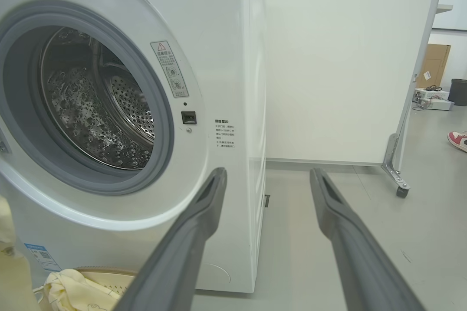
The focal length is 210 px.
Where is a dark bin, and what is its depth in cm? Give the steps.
Pixel: (463, 86)
Edge pixels: (460, 105), (465, 79)
Apparent size = √((465 - 460)² + (105 - 79)²) = 26 px
Real size ≈ 28.2 cm
Distance = focal length · real size / apparent size = 210 · 28.2 / 26 = 227.8 cm
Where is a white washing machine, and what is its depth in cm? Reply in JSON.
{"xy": [123, 80], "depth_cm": 63.6}
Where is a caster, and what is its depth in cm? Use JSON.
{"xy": [401, 192], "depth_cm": 92.7}
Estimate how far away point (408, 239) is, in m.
0.723
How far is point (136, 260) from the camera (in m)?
0.503
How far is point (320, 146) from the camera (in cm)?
102.4
